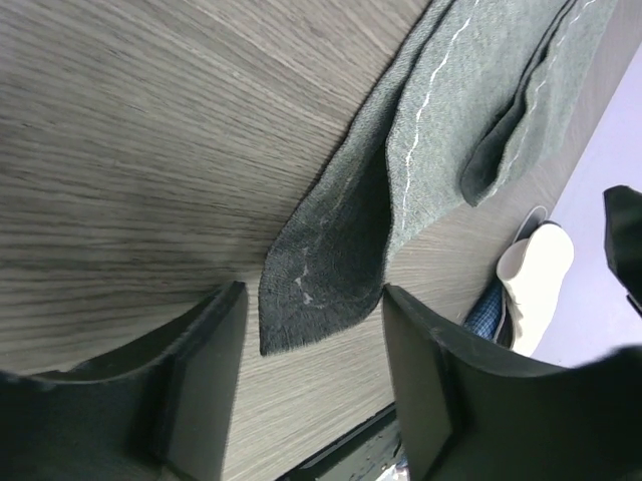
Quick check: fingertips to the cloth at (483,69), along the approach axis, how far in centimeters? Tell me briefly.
Something like 14.8 cm.

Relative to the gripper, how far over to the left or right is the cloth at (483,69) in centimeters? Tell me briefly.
Probably 10.2 cm to the right.

